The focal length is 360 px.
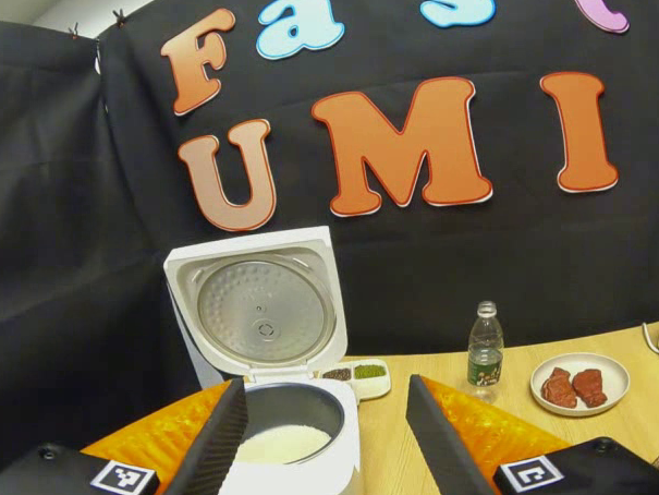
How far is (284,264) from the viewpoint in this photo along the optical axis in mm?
437

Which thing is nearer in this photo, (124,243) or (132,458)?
(132,458)

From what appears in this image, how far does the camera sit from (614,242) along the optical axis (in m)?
0.564

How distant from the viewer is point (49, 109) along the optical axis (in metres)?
0.758

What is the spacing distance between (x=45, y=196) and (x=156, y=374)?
0.734 metres

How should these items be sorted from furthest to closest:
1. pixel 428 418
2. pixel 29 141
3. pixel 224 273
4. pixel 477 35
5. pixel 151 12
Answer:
pixel 151 12, pixel 29 141, pixel 477 35, pixel 224 273, pixel 428 418

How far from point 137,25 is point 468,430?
4.991ft

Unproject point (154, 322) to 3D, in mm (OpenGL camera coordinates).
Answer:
(-590, -288, -1046)

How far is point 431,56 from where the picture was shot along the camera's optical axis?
0.627 metres

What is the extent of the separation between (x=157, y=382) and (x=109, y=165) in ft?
2.813

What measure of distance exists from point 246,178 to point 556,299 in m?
0.847

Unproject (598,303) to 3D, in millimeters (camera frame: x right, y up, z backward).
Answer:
(607, -144, -605)

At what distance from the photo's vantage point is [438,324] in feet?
2.581

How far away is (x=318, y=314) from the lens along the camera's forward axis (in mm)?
467

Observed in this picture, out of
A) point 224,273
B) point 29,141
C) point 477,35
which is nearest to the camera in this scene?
point 224,273

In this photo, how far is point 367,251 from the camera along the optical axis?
81.6cm

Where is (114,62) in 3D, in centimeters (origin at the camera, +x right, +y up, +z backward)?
(-82.4, 81.3, -97.9)

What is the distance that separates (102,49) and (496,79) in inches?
56.28

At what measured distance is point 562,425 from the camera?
0.391 metres

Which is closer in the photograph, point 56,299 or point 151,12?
point 56,299

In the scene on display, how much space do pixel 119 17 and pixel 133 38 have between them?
0.194 m

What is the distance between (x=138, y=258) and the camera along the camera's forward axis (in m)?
1.043
